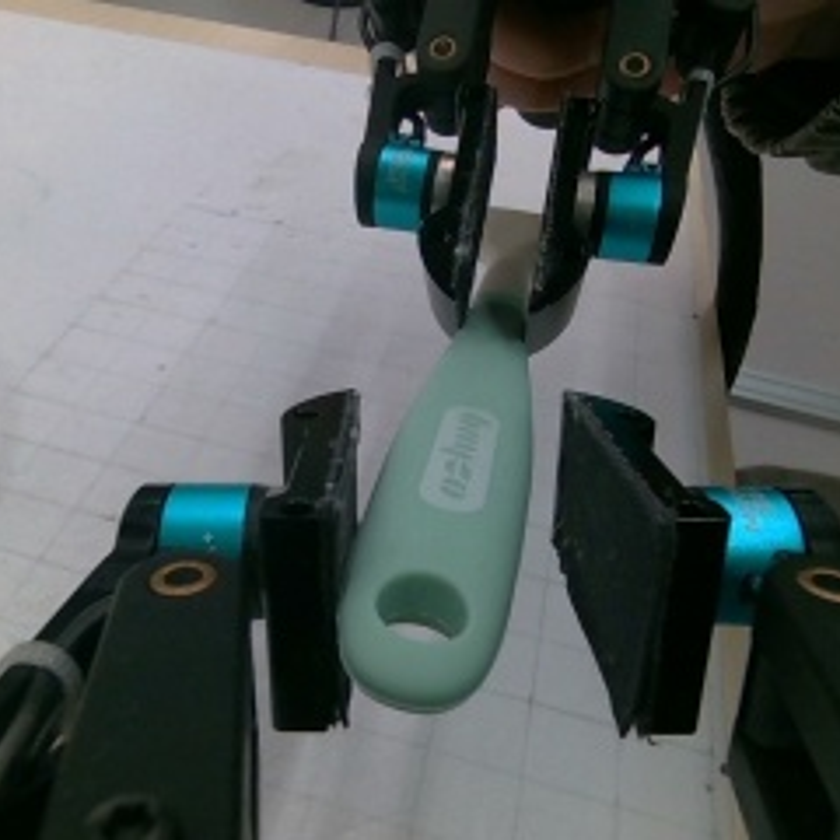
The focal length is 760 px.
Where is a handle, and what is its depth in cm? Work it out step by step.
Pixel: (439, 540)
Edges: (385, 462), (526, 492)
Size in the image = sqrt((526 - 385)**2 + (492 - 462)**2) = 144 px
Physical size ~ 1.6 cm
Distance = focal length * physical size / size in the image = 760 * 1.6 / 144 = 8.4 cm
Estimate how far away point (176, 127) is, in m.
0.417
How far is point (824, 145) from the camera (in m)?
0.246
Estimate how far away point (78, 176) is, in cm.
37.1
